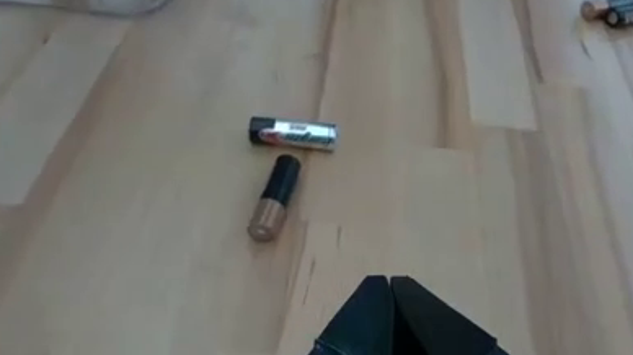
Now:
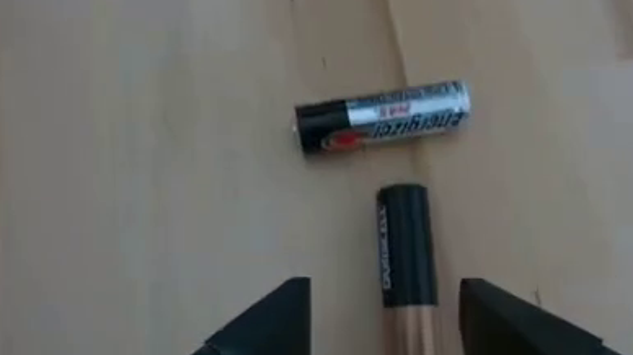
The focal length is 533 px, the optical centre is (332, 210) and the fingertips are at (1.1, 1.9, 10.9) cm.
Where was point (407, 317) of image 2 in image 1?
[267, 204]
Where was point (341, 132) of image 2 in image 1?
[269, 130]
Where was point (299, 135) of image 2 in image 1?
[249, 130]
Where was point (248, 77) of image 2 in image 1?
[237, 106]
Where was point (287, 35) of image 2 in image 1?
[265, 95]
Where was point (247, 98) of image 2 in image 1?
[232, 114]
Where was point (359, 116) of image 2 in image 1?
[280, 125]
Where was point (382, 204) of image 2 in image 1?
[276, 161]
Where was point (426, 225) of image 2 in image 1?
[293, 173]
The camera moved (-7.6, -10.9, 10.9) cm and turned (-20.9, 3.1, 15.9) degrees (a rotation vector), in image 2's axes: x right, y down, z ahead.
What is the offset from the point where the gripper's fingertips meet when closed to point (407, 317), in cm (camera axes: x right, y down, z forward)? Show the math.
Match in image 1: (267, 204)
Lens distortion: small
Without the rotation = (267, 204) rotated by (20.9, -3.1, -15.9) degrees = (205, 26)
Parallax in y = 26 - 317 = -291 px
Pixels from centre = 26 - 210 = -184 px
Depth = (focal length · move down - pixels from centre · move ahead) / parallax = (533 · (-10.9) - (-184) · 10.9) / (-291) = (-5809.7 - (-2005.6)) / (-291) = -3804.1 / (-291) = 13.1 cm
Right of the camera = (x - centre x) · depth / focal length = (407 - 332) · 13.1 / 533 = 1.8 cm
Down from the camera = (y - centre y) · depth / focal length = (317 - 210) · 13.1 / 533 = 2.6 cm
From the fingertips = (right, down, depth) - fingertips = (1.8, 2.6, 13.1) - (1.1, 1.9, 10.9) = (0.7, 0.7, 2.2) cm
Is that point where the fingertips would close? no
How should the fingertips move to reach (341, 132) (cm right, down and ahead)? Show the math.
Match in image 1: (269, 130)
Lens distortion: small
Without the rotation = (269, 130) rotated by (20.9, -3.1, -15.9) degrees = (178, -61)
Parallax in y = -61 - 132 = -193 px
Pixels from centre = -61 - 210 = -271 px
Depth = (focal length · move down - pixels from centre · move ahead) / parallax = (533 · (-10.9) - (-271) · 10.9) / (-193) = (-5809.7 - (-2953.9)) / (-193) = -2855.8 / (-193) = 14.8 cm
Right of the camera = (x - centre x) · depth / focal length = (341 - 332) · 14.8 / 533 = 0.2 cm
Down from the camera = (y - centre y) · depth / focal length = (132 - 210) · 14.8 / 533 = -2.2 cm
From the fingertips = (right, down, depth) - fingertips = (0.2, -2.2, 14.8) - (1.1, 1.9, 10.9) = (-0.9, -4.1, 3.9) cm
Is that point where the fingertips would close? no
